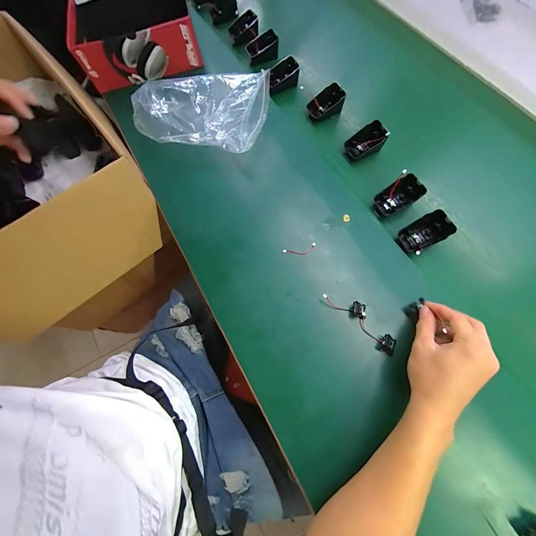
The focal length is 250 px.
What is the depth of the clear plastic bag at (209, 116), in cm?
46.8
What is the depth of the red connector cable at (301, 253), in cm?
40.0
